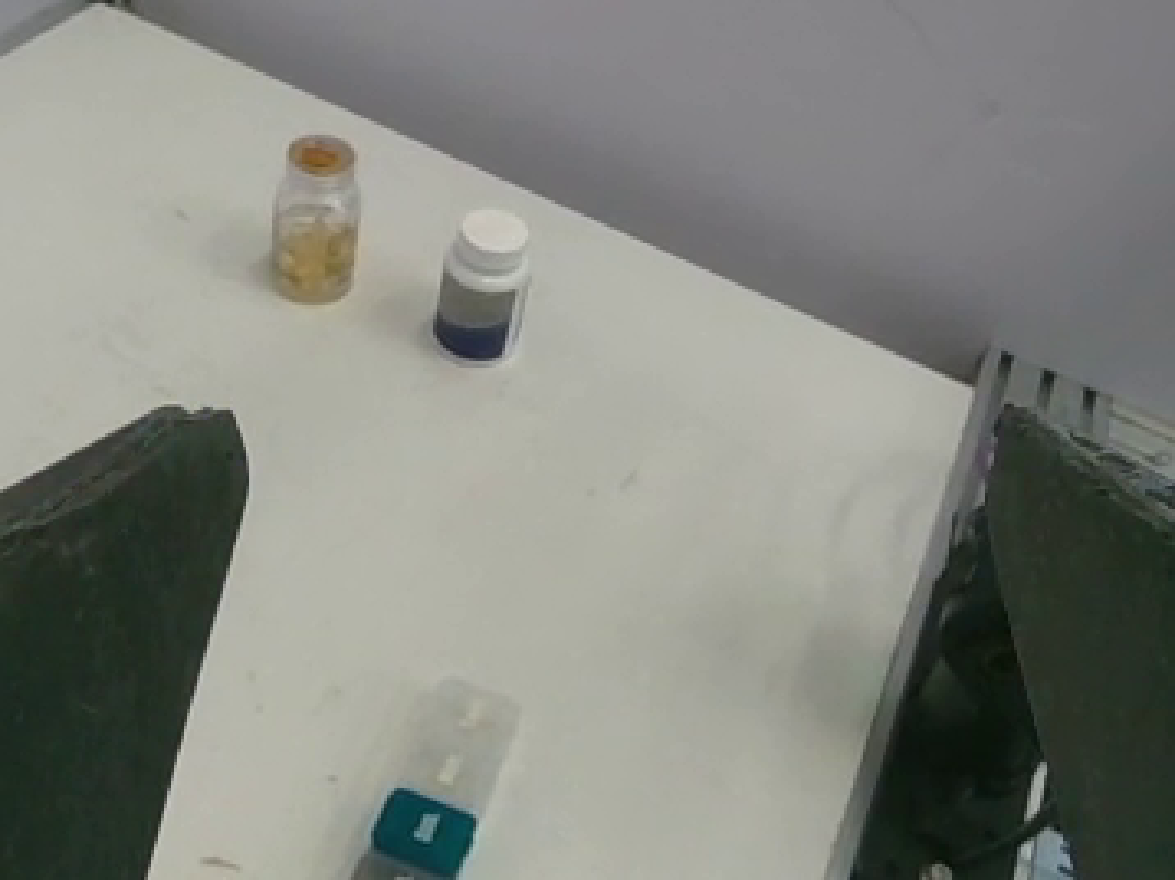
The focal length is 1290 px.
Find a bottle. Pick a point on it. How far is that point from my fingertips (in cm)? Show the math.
Where the fingertips would meet: at (606, 432), depth ≈ 14.9 cm
Bottle: at (316, 198), depth ≈ 73.9 cm
Ahead = object depth - fingertip depth = 73.9 - 14.9 = 59.0 cm
Right of the fingertips ≈ -16.6 cm
Down from the fingertips ≈ -6.2 cm
Straight-line distance = sqrt(ahead^2 + right^2 + down^2) = sqrt(59.0^2 + (-16.6)^2 + (-6.2)^2) = 61.6 cm
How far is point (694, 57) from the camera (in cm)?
85.7
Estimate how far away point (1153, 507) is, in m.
0.107
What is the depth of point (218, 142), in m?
0.874
